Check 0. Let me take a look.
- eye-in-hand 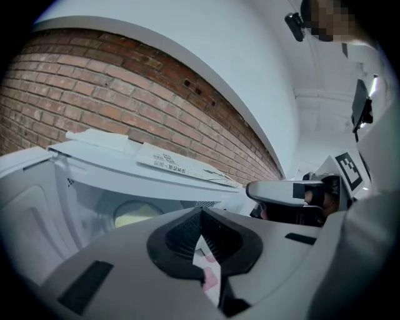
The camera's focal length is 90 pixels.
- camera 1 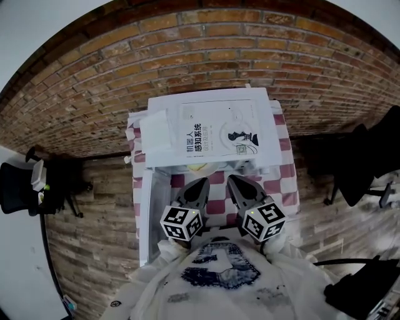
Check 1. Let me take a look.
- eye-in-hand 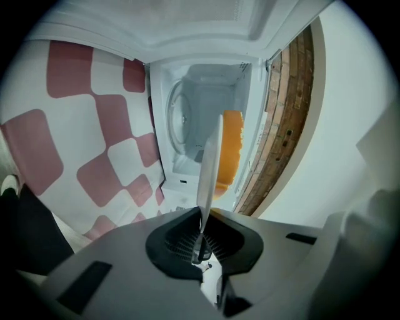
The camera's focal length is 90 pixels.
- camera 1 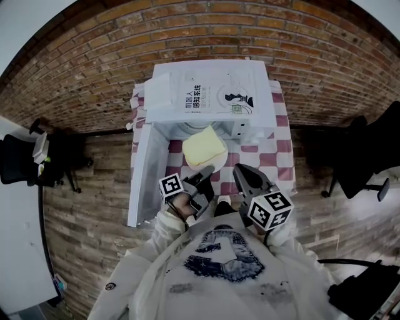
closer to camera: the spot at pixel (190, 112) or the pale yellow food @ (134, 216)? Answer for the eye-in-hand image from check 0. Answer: the pale yellow food @ (134, 216)
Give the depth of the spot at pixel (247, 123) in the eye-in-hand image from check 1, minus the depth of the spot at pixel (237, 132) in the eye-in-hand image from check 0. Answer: -20.9 in
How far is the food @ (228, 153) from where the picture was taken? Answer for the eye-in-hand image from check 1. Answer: about 3.4 in
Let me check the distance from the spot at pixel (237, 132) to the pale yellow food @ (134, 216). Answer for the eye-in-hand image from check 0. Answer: about 30.6 in
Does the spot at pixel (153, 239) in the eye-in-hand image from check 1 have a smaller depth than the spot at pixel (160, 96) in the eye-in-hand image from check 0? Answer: yes
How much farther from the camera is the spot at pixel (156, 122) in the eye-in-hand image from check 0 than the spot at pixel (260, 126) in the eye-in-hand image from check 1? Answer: 9.2 in
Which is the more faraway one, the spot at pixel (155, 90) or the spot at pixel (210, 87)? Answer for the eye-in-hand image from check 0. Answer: the spot at pixel (210, 87)
